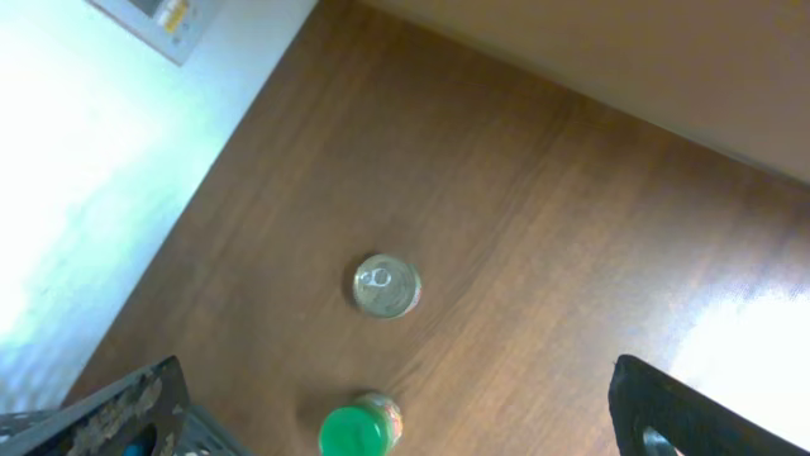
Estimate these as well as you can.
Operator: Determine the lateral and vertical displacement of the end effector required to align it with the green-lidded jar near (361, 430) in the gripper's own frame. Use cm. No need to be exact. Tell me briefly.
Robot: Shift 4 centimeters left and 28 centimeters down.
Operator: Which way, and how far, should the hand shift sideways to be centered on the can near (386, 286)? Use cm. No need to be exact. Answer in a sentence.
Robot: Lining my fingers up with the can near (386, 286) takes a sideways move of 2 centimeters left.
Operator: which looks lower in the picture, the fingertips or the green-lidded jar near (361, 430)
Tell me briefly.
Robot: In the picture, the green-lidded jar near (361, 430) appears lower than the fingertips.
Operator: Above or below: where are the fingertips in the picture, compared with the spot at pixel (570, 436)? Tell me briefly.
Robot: The fingertips appear above the spot at pixel (570, 436) in the picture.
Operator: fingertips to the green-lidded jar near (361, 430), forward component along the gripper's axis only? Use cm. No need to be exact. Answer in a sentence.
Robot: Depth-wise, along the approach, the green-lidded jar near (361, 430) lies in front of the fingers by 21 centimeters.
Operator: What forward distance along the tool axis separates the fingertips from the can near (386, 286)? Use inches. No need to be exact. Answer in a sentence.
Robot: Moving straight along its axis, the tool tip reaches the level of the can near (386, 286) after 13 inches.
